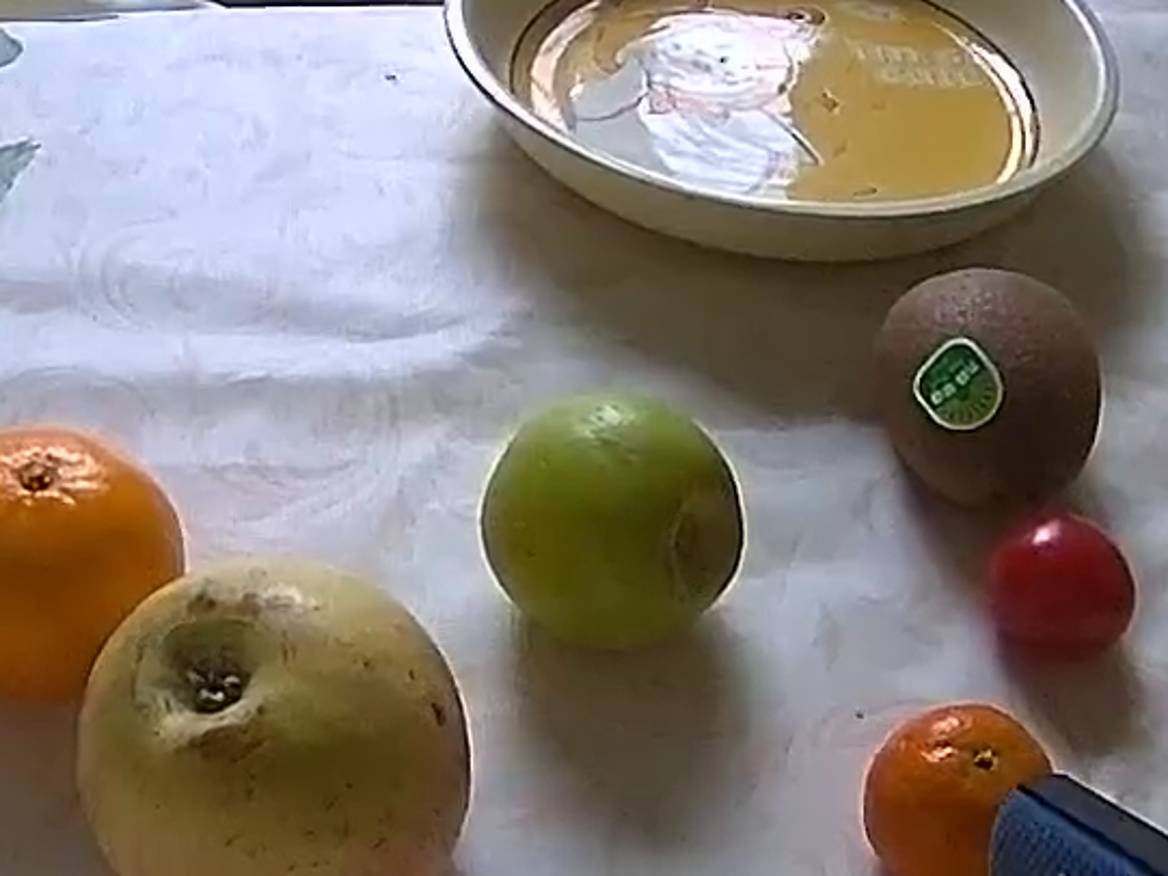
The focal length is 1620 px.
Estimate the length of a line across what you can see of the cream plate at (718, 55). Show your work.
Physical size ≈ 19.3 cm
Edges: (447, 17), (1112, 111)
Apparent size = √((1112 - 447)² + (111 - 17)²) = 672 px
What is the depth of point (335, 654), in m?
0.26
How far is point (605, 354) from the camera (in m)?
0.40
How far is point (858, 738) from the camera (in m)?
0.32
